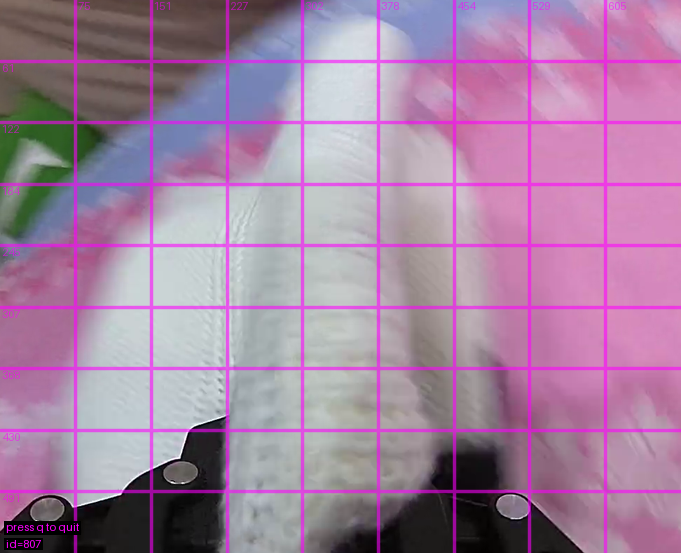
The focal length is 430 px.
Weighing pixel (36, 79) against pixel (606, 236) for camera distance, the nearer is pixel (606, 236).
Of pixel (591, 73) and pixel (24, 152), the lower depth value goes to pixel (591, 73).
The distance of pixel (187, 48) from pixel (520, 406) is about 703 millimetres.
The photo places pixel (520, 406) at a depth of 157 millimetres.
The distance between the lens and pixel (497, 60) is 276 millimetres.
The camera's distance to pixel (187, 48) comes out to 615 millimetres.
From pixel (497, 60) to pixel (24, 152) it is 898 millimetres.
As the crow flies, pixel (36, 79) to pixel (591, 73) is 880 millimetres.
